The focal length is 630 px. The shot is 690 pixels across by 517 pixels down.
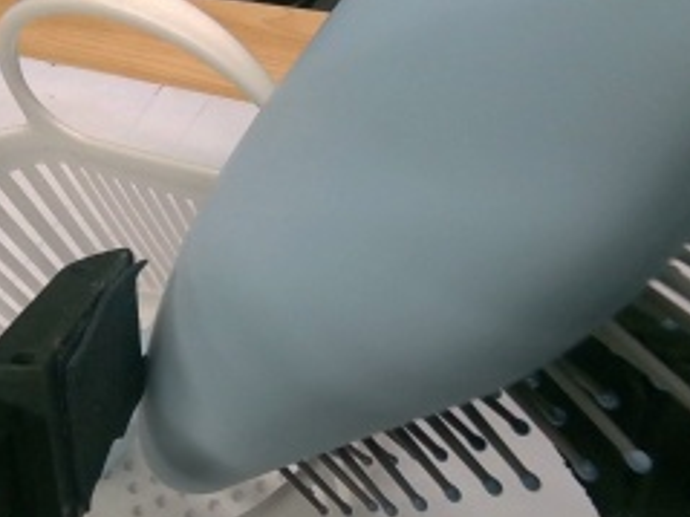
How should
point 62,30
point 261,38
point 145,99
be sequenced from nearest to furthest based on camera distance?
point 145,99
point 261,38
point 62,30

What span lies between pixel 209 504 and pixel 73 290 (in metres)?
0.133

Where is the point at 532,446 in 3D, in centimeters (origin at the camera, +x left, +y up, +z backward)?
(-5.8, -5.9, -20.2)

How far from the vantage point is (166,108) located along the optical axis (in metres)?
0.313

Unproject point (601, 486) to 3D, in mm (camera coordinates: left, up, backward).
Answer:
(-34, -30, -85)

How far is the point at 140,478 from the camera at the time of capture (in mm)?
202

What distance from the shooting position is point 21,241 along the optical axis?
0.191 metres

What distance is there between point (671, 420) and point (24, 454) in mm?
75

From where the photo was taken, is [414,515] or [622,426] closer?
[622,426]

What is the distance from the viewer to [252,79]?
11.8 centimetres

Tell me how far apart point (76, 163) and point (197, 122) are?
134mm

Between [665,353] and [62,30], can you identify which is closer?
[665,353]

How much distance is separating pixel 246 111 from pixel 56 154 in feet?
0.455

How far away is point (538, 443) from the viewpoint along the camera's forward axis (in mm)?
201

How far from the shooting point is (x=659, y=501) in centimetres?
7.9

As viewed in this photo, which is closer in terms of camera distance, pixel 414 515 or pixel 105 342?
pixel 105 342

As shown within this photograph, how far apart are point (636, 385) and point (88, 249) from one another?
176 millimetres

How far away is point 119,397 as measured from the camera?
0.088 metres

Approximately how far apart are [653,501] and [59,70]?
35.7 cm

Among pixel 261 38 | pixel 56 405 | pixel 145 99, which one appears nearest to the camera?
pixel 56 405

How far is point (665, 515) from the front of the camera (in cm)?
7.9

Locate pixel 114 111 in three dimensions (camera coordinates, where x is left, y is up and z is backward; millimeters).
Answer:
(120, 76, -316)

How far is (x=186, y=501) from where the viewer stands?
7.78 inches
